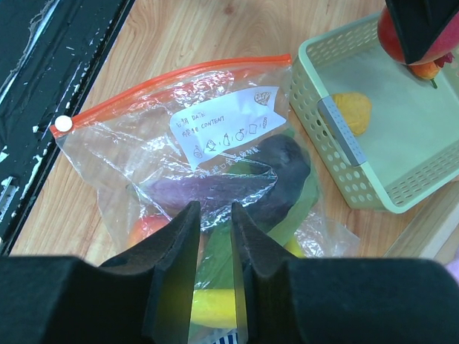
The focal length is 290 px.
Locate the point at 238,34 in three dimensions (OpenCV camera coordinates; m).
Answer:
(0.012, -0.188, 0.392)

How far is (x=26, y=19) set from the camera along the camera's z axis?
328 mm

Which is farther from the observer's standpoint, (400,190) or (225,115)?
(400,190)

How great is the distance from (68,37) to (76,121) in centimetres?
13.0

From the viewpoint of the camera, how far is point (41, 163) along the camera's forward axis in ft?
1.01

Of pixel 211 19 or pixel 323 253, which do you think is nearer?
pixel 323 253

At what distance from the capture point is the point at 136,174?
0.29 m

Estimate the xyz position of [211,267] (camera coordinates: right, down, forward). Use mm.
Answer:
(-16, 87, 260)

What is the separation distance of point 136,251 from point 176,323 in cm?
2.5

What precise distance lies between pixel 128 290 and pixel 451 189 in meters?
0.47

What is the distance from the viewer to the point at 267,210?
0.27 metres

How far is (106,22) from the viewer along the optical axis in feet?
1.16

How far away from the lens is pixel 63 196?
304 millimetres

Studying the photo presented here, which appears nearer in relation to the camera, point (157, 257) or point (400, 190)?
point (157, 257)

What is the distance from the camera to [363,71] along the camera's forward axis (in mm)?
424

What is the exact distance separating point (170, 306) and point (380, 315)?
0.197ft

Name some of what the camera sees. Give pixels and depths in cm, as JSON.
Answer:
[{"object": "banana", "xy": [211, 309], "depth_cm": 24.5}, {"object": "tabletop", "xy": [215, 27], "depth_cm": 38.6}, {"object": "eggplant", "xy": [277, 171], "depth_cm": 27.4}]

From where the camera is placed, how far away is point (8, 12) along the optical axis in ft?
1.07
